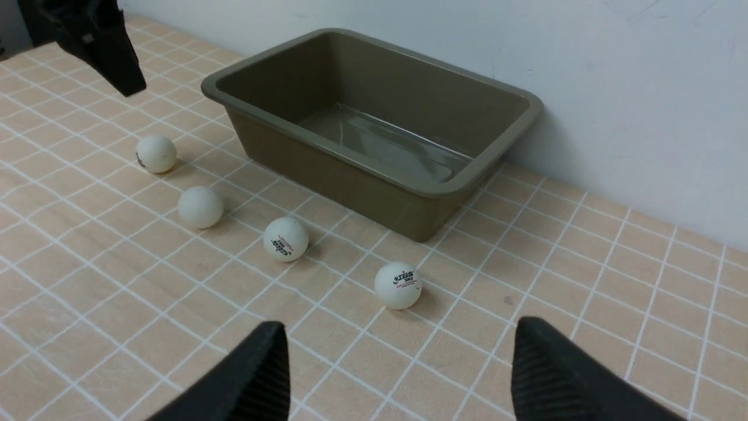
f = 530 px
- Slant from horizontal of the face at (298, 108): 77 deg
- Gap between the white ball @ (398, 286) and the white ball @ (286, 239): 0.075 m
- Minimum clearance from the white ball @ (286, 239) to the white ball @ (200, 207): 0.062 m
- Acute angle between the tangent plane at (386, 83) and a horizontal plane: 81 deg
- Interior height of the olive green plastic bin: 0.089 m
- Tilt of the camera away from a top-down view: 51 deg
